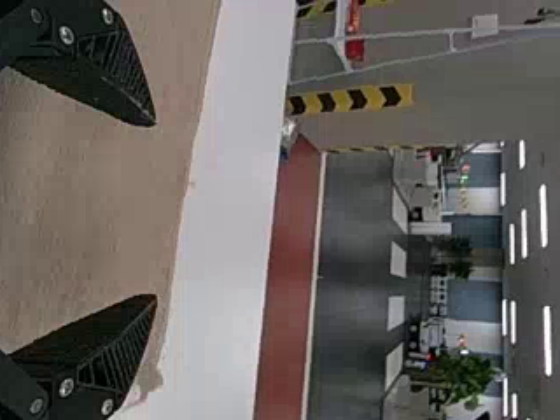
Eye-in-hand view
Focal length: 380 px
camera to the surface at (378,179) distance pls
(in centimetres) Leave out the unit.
542.0
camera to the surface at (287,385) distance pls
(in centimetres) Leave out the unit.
259.4
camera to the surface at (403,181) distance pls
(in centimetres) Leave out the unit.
665.3
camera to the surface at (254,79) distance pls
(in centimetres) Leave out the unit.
48.1
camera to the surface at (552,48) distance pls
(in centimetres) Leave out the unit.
172.3
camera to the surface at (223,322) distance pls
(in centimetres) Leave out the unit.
42.7
